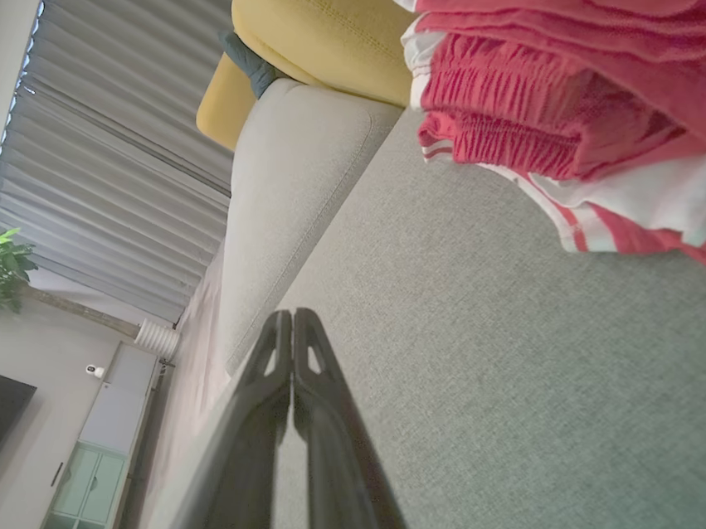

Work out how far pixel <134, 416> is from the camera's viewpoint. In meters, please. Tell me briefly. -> Its depth is about 2.50 m.
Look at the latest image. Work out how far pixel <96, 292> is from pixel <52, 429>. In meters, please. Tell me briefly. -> I'd say 1.78 m.
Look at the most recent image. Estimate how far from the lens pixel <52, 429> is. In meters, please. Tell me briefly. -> It's 2.35 m away.
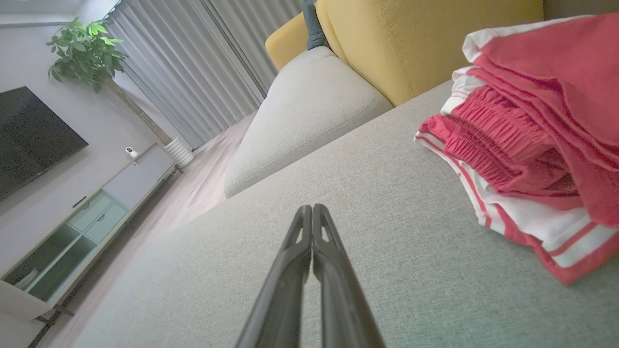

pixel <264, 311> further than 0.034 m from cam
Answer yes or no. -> Yes.
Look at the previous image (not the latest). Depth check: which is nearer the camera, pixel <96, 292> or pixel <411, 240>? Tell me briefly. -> It looks like pixel <411, 240> is nearer.
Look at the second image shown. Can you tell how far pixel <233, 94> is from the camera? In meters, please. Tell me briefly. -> 3.66 m.
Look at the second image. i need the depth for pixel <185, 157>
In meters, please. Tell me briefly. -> Somewhere near 3.34 m.
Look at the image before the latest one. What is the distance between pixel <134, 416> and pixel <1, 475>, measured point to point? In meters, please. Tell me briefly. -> Roughly 0.80 m.
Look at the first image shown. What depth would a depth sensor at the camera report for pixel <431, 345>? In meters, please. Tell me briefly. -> Its depth is about 0.22 m.
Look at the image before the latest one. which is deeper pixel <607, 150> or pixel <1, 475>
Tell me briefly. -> The more distant is pixel <1, 475>.
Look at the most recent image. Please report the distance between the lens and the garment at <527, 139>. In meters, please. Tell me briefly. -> The camera is 0.13 m from the garment at <527, 139>.
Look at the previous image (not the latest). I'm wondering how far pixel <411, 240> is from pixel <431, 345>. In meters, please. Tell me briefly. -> Roughly 0.08 m.
